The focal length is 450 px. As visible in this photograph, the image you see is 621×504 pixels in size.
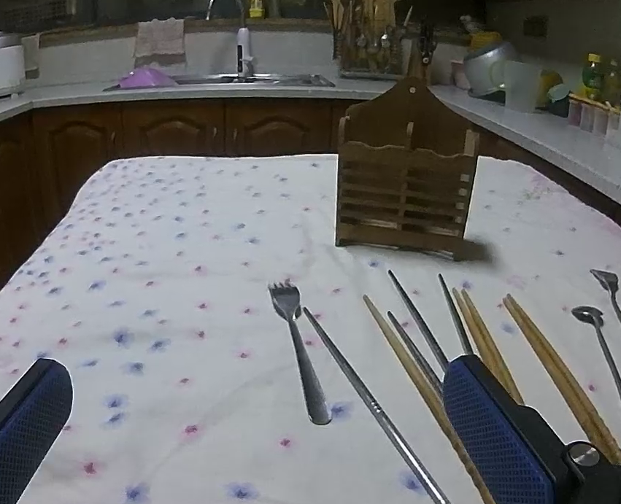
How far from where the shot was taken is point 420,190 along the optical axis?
1.490 feet

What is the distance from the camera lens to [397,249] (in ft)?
1.598

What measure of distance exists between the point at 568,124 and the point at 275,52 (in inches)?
48.06

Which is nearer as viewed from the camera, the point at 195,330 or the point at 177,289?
the point at 195,330

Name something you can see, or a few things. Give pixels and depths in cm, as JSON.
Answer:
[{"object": "metal chopstick", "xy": [379, 413], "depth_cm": 27.6}, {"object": "small spoon", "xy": [614, 368], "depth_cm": 30.7}, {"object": "fork", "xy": [298, 351], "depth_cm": 32.9}, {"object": "wooden utensil holder", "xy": [404, 198], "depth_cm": 45.9}, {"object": "floral tablecloth", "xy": [130, 278], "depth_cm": 40.0}]

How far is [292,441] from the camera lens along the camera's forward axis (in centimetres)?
25.2

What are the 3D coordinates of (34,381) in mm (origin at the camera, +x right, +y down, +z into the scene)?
(-61, 30, 85)

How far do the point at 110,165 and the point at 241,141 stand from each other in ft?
2.537

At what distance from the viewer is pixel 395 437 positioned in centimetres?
25.7

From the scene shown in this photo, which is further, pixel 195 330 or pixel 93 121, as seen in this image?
pixel 93 121

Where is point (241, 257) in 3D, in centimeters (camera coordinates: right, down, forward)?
(-6.9, 0.5, 45.4)

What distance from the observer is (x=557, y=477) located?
0.064 metres

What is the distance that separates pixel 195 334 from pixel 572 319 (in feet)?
1.119

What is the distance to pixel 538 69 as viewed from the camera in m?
1.236

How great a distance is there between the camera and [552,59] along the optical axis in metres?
1.479

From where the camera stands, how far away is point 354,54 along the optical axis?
1.690m

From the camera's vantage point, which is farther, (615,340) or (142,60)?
(142,60)

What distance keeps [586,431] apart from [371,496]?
16.3 centimetres
